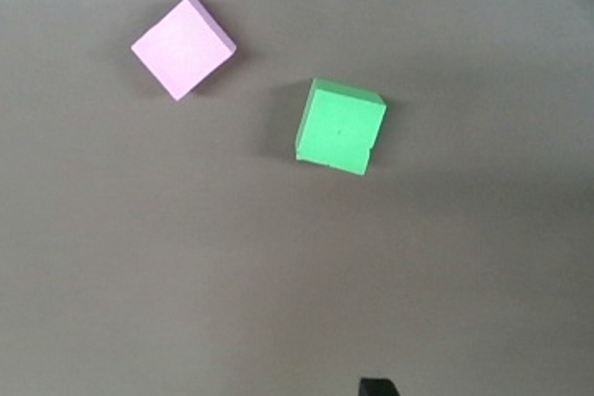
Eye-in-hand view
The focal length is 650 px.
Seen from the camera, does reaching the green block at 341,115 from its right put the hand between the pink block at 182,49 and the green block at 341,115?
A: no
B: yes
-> A
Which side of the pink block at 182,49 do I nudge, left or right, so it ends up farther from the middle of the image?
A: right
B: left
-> A
